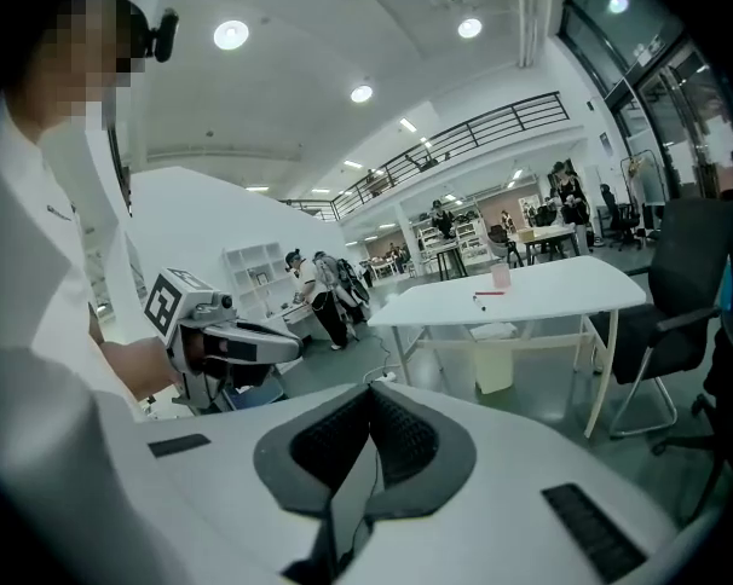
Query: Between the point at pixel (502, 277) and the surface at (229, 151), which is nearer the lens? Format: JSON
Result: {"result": "point at pixel (502, 277)"}
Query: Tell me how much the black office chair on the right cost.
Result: Can't tell from the photo.
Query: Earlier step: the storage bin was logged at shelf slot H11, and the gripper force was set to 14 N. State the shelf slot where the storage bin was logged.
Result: Slot H11
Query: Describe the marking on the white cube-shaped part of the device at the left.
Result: It has a black-and-white square pattern, like a fiducial tag.
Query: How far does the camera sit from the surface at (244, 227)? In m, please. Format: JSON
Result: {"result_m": 2.53}
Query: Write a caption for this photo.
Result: A gripper's-eye view of a bright, high-ceilinged workspace with a white table, black chairs and people working in the background.
